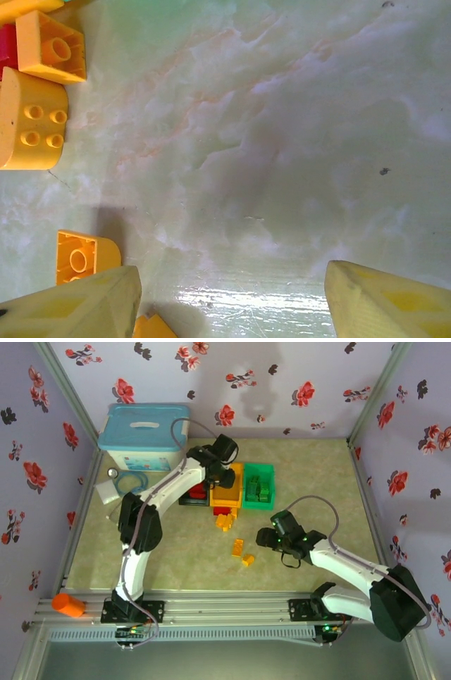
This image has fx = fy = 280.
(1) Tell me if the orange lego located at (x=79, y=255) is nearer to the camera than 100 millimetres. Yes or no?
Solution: No
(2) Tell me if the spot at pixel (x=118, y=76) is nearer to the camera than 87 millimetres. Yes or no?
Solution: No
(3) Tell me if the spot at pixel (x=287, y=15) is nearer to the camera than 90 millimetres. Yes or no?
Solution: No
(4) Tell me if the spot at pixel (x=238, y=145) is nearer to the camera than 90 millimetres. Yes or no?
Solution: No
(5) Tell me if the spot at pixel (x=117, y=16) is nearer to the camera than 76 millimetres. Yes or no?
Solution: No
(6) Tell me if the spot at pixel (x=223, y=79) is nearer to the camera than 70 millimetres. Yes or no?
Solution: No
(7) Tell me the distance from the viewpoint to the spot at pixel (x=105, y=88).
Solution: 176 millimetres
